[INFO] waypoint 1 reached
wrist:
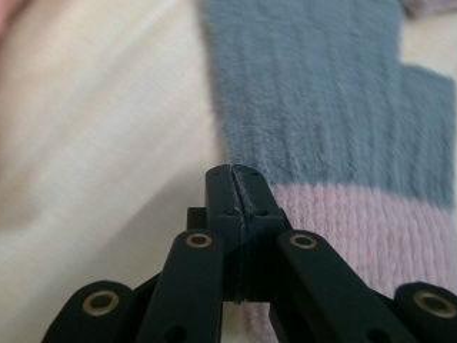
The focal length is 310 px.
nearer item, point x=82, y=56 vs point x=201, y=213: Point x=201, y=213
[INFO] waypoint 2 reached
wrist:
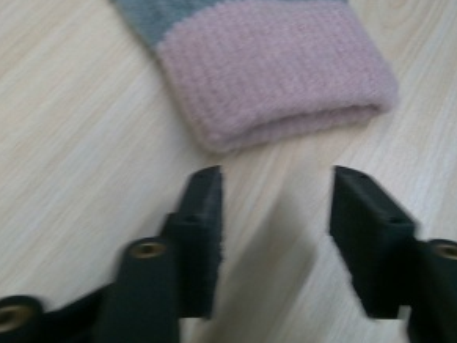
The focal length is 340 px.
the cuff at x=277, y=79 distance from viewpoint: 0.122 m
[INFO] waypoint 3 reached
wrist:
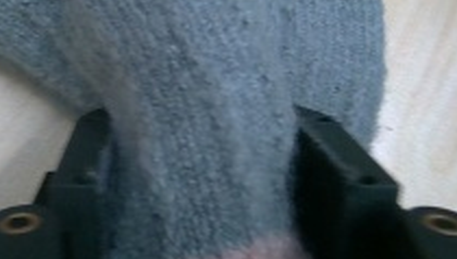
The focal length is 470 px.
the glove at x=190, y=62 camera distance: 0.082 m
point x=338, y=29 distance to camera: 0.123 m
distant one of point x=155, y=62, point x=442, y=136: Point x=442, y=136
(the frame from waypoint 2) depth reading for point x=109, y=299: 0.057 m
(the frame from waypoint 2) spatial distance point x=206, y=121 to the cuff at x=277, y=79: 0.030 m
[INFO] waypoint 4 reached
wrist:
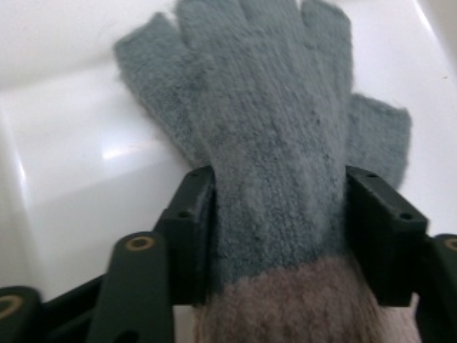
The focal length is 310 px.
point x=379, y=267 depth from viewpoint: 0.073 m
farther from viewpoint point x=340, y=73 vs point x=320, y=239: Point x=340, y=73
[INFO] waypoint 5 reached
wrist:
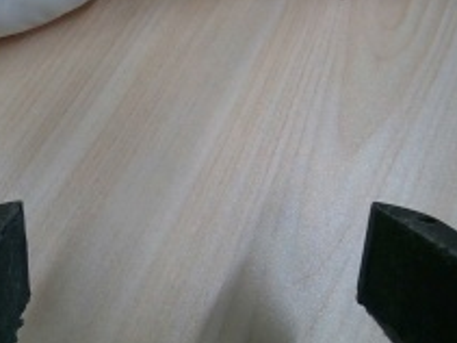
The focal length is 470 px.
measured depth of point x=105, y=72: 0.138 m
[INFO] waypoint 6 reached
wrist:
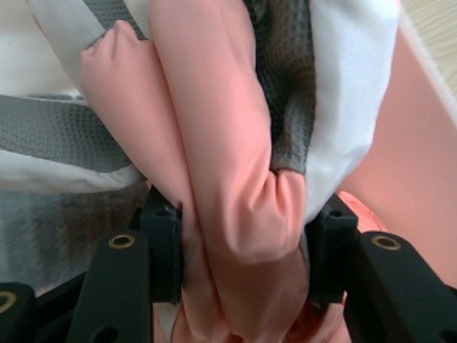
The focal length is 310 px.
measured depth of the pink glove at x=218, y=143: 0.068 m
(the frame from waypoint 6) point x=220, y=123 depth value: 0.067 m
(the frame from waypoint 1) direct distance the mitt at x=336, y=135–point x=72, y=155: 0.099 m
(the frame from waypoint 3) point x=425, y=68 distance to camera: 0.151 m
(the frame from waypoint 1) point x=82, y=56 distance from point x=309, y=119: 0.095 m
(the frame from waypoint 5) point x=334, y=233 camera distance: 0.138 m
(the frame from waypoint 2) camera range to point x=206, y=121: 0.119 m
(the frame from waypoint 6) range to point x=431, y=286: 0.059 m
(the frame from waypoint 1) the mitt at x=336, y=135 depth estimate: 0.115 m
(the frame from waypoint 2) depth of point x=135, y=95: 0.134 m
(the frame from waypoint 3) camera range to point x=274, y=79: 0.090 m
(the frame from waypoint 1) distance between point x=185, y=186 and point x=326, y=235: 0.054 m
